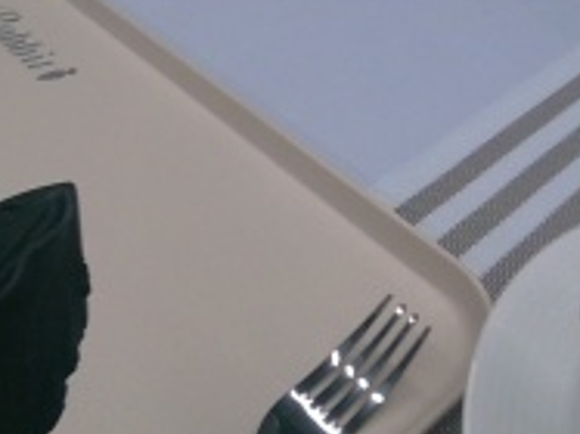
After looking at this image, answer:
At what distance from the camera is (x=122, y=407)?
21.9cm

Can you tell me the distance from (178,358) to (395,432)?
7.6cm

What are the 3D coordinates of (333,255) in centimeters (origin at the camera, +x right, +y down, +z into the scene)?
(1.7, 1.5, 26.4)

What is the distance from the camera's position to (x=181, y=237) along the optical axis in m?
0.27

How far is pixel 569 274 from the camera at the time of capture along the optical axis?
218mm

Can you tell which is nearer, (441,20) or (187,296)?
(187,296)

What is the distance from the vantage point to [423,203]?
0.940ft

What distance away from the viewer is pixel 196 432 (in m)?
0.21

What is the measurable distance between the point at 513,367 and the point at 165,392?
10.9 centimetres

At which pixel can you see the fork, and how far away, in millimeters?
(302, 420), 216 millimeters

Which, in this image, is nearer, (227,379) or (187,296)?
(227,379)

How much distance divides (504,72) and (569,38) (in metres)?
0.06

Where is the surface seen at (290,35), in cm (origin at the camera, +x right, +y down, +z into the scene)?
(0.0, -10.2, 37.5)

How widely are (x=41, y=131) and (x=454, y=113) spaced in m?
0.20

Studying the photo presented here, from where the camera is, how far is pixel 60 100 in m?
0.33

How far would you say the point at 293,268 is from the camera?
26.0 cm

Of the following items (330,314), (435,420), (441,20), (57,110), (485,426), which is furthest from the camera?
(441,20)

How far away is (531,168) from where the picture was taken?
30.3 cm
